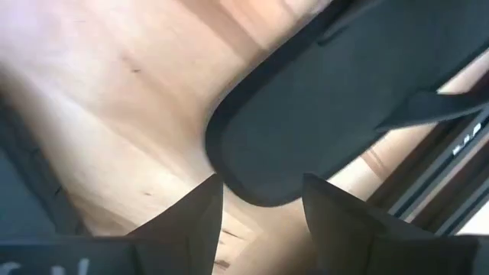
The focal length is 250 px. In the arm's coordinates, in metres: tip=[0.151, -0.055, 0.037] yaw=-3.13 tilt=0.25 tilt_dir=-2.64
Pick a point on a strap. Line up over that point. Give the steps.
Strap: pixel (429, 107)
Where the gripper would land: (242, 150)
Offset right in the picture: about 0.126 m
Offset up in the picture: about 0.026 m
Picture right, in the arm's axes = (cos(yaw), sin(yaw)) = (cos(-3.13), sin(-3.13)) = (-1.000, -0.012)
Picture up, in the arm's axes = (-sin(yaw), cos(yaw)) = (0.012, -1.000)
Move = offset right * picture right + offset up * picture up = 0.126 * (-1.000, -0.012) + 0.026 * (0.012, -1.000) = (-0.126, -0.028) m
New position = tip + move = (0.151, -0.055) + (-0.126, -0.028) = (0.025, -0.083) m
Length of the move = sqrt((-0.126)^2 + (-0.028)^2) = 0.129 m
Lined up to begin with (within 0.02 m)? 0.129 >= 0.02, so no
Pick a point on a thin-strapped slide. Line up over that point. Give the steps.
Thin-strapped slide: pixel (345, 85)
Where the gripper would land: (242, 150)
Offset right in the picture: about 0.067 m
Offset up in the picture: about 0.040 m
Picture right, in the arm's axes = (cos(yaw), sin(yaw)) = (cos(-3.13), sin(-3.13)) = (-1.000, -0.012)
Picture up, in the arm's axes = (-sin(yaw), cos(yaw)) = (0.012, -1.000)
Move = offset right * picture right + offset up * picture up = 0.067 * (-1.000, -0.012) + 0.040 * (0.012, -1.000) = (-0.067, -0.041) m
New position = tip + move = (0.151, -0.055) + (-0.067, -0.041) = (0.084, -0.096) m
Length of the move = sqrt((-0.067)^2 + (-0.041)^2) = 0.079 m
Lined up to begin with (within 0.02 m)? 0.079 >= 0.02, so no
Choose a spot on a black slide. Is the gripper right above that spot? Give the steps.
Black slide: pixel (38, 212)
Where the gripper would land: (242, 150)
Offset right in the picture: about -0.110 m
Offset up in the picture: about -0.023 m
Picture right, in the arm's axes = (cos(yaw), sin(yaw)) = (cos(-3.13), sin(-3.13)) = (-1.000, -0.012)
Picture up, in the arm's axes = (-sin(yaw), cos(yaw)) = (0.012, -1.000)
Move = offset right * picture right + offset up * picture up = -0.110 * (-1.000, -0.012) + (-0.023) * (0.012, -1.000) = (0.110, 0.024) m
New position = tip + move = (0.151, -0.055) + (0.110, 0.024) = (0.261, -0.031) m
Length of the move = sqrt(0.110^2 + 0.024^2) = 0.113 m
Lined up (within 0.02 m)? 0.113 >= 0.02, so no
